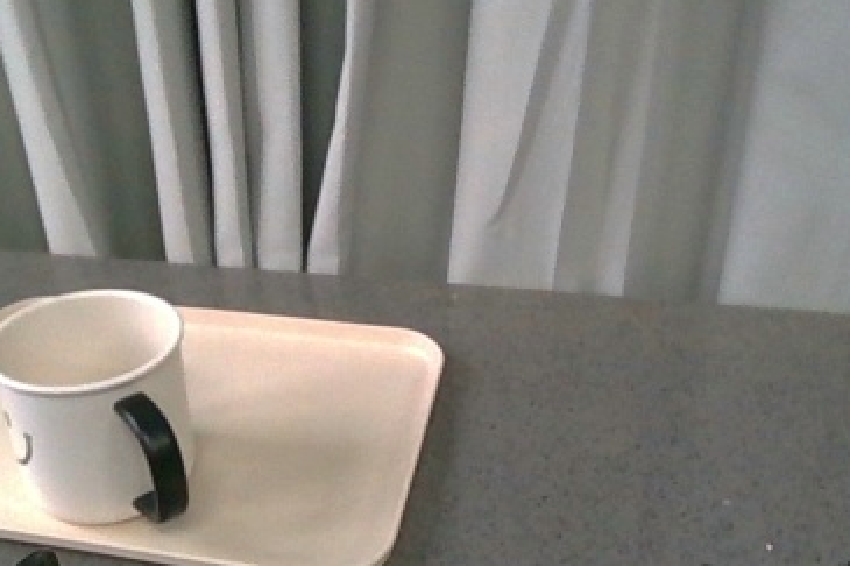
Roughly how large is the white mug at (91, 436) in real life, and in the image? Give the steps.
Real size ≈ 12.0 cm
Edge pixels: (77, 294), (100, 521)
Apparent size = √((100 − 77)² + (521 − 294)²) = 228 px
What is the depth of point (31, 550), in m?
0.452
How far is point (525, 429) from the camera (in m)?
0.531
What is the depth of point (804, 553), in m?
0.441
